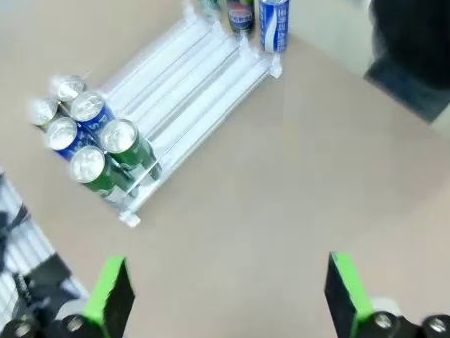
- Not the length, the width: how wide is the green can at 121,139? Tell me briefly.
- Approximately 4.9 cm.
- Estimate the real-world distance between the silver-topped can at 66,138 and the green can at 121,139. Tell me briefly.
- Around 8.7 cm, point to point.
